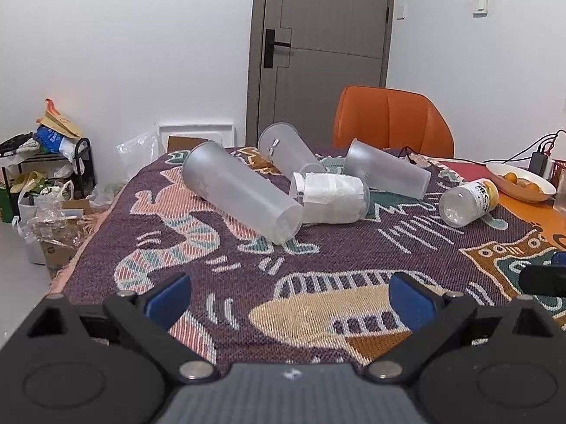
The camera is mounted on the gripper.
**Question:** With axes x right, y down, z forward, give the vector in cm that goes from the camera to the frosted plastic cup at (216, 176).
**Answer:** -9.8, -2.9, 41.0

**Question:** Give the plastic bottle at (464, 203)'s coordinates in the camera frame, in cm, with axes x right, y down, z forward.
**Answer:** 25.2, 0.7, 42.4

